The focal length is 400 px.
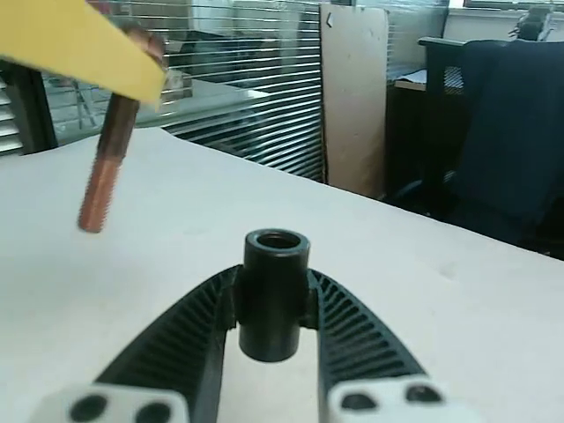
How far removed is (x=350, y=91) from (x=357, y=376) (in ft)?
4.631

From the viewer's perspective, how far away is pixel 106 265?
0.350 m

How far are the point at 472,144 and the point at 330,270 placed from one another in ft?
1.339

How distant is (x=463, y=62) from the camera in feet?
1.979

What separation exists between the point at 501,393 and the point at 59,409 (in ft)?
0.860

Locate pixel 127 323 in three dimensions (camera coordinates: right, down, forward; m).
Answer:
(-0.118, 0.081, 0.290)

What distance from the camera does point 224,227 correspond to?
1.358 feet

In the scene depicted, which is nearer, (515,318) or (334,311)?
(334,311)

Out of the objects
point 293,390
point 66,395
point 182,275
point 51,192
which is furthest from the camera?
point 51,192

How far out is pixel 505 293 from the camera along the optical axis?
337 mm

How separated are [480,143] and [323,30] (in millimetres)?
762

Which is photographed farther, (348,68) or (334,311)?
(348,68)

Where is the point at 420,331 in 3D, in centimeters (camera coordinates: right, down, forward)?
(9.6, 8.8, 29.4)

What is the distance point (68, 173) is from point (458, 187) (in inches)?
23.46

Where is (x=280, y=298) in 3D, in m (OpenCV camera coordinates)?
(-0.003, 0.027, 0.123)

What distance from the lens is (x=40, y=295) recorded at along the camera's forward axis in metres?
0.313

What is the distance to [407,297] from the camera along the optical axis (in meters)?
0.326

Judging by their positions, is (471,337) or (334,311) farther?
(471,337)

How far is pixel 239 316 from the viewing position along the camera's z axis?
0.426 ft

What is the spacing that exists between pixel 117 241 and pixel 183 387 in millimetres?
339

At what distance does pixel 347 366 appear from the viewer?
8.6 centimetres

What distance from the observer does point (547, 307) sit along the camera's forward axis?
322 millimetres

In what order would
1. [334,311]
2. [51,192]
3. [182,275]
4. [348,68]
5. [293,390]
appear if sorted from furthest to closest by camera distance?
[348,68] > [51,192] > [182,275] > [293,390] > [334,311]
